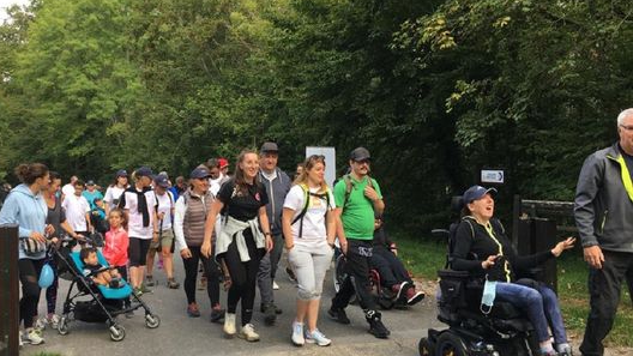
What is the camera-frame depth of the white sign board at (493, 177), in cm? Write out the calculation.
Edge pixels: (480, 176), (504, 177)
Real size across the line of sight ≈ 30.9 cm
Apparent size = sqrt((504 - 480)^2 + (177 - 176)^2) = 24 px
Focal length ≈ 610 px
Distance = focal length * real size / apparent size = 610 * 30.9 / 24 = 785.4 cm
